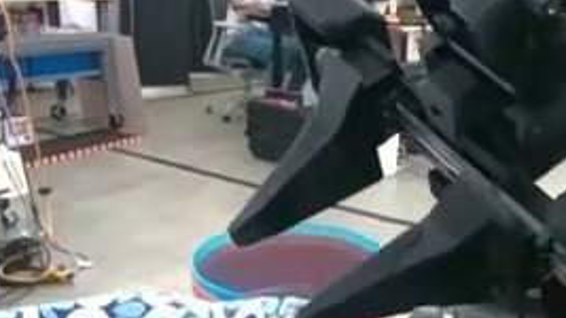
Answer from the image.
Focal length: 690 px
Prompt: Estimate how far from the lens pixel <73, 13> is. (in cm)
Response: The depth is 582.5 centimetres.

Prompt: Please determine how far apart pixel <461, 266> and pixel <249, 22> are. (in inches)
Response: ~216.2 inches

